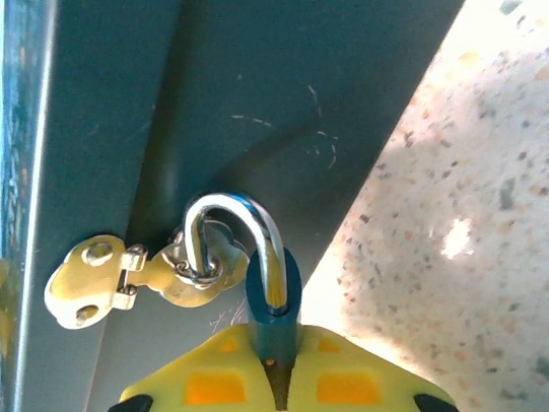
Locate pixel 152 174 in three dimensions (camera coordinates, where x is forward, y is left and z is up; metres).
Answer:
(0.070, 0.021, 0.006)

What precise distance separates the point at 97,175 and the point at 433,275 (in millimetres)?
71

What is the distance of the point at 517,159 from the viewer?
0.07m

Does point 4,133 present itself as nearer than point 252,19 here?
No

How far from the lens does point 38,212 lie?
0.205 ft

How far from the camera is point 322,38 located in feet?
0.23

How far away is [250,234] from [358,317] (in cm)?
3.8

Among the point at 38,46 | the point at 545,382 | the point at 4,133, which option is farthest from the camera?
the point at 4,133

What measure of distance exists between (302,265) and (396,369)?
4.7cm

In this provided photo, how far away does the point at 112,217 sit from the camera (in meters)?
0.07

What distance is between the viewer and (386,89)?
8.5 centimetres

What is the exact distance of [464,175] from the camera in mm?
82

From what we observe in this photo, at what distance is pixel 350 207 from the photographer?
0.11 metres

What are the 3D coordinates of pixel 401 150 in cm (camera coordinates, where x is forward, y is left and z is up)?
(9.4, -3.0, 1.3)

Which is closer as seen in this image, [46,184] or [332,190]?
[46,184]

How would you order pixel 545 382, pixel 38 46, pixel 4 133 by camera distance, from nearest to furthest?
pixel 38 46
pixel 545 382
pixel 4 133

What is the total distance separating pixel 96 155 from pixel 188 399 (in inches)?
1.63

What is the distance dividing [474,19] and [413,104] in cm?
2.0

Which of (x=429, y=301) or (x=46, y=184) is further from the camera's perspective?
(x=429, y=301)

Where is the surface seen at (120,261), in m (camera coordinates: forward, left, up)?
(0.075, 0.029, -0.010)

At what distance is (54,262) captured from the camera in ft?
0.23

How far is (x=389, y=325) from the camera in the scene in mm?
98

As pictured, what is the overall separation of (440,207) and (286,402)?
2.03 inches
